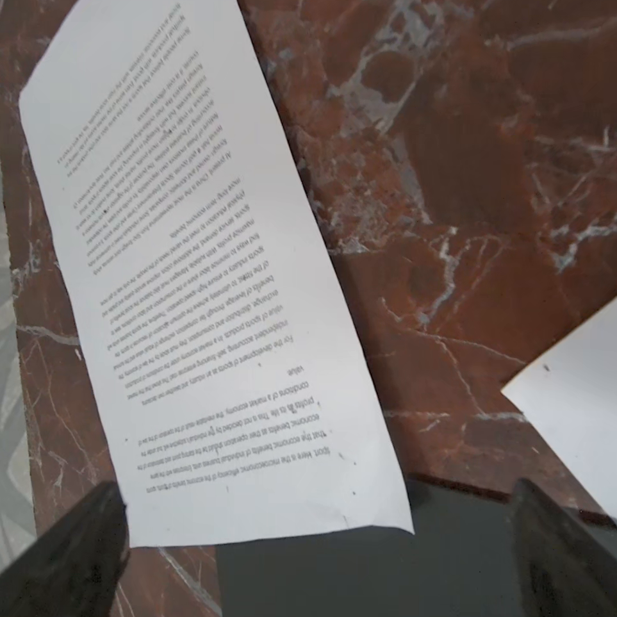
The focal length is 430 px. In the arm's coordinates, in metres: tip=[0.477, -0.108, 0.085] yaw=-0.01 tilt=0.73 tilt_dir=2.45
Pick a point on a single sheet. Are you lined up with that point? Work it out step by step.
Single sheet: at (208, 277)
Where the gripper would land if lowered vertically: (425, 407)
Error right in the image ≈ -0.110 m
Error up in the image ≈ 0.040 m
Image right, in the arm's axes = (cos(yaw), sin(yaw)) = (cos(-0.01), sin(-0.01)) = (1.000, -0.010)
Image up, in the arm's axes = (-sin(yaw), cos(yaw)) = (0.010, 1.000)
Move = error right × image right + error up × image up = -0.110 × (1.000, -0.010) + 0.040 × (0.010, 1.000) = (-0.110, 0.041) m
New position = tip + move = (0.477, -0.108) + (-0.110, 0.041) = (0.367, -0.067) m
Distance to move = √((-0.110)² + 0.041²) = 0.117 m
Lined up (within 0.02 m)? 0.117 ≥ 0.02, so no
